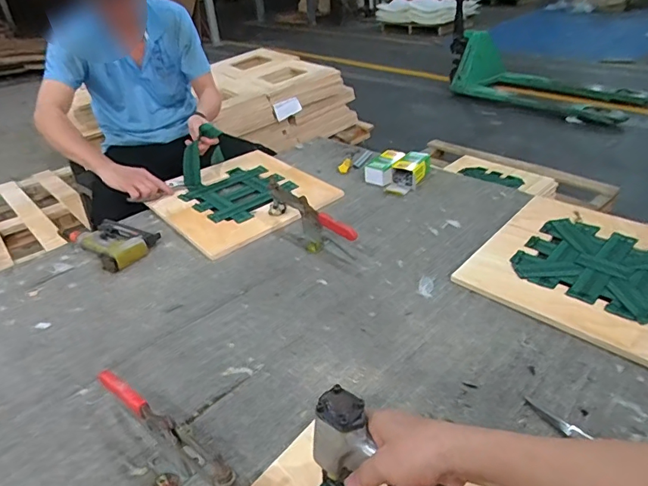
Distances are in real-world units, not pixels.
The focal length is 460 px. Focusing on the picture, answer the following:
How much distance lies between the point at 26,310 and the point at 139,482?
49.1cm

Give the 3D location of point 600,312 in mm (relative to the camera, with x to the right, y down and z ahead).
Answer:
(465, 117, 756)

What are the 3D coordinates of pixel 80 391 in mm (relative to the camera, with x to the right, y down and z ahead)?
(-376, 229, 726)

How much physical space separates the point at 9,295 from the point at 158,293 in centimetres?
31.5

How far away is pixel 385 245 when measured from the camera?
3.291 feet

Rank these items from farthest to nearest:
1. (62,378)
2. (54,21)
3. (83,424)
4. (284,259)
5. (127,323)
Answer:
(54,21) > (284,259) > (127,323) > (62,378) > (83,424)

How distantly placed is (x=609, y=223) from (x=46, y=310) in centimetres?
119.2

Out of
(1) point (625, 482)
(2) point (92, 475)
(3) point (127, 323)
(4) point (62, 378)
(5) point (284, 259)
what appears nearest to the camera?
(1) point (625, 482)

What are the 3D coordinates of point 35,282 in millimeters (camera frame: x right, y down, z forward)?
(-608, 82, 997)

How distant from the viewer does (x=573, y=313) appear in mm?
764

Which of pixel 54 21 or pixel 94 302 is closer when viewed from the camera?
pixel 94 302

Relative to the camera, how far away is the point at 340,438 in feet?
1.551

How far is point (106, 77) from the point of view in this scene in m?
1.429

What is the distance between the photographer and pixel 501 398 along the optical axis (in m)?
0.650

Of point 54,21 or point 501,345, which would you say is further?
point 54,21

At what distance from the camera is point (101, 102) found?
4.878 feet

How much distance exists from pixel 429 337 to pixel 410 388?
0.113 meters

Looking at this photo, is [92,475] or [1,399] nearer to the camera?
[92,475]

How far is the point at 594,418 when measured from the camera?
612 millimetres

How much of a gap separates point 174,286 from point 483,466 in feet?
2.369

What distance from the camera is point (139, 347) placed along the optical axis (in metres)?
0.805

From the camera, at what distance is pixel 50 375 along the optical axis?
2.467 feet

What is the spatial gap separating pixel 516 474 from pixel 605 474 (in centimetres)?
6.6
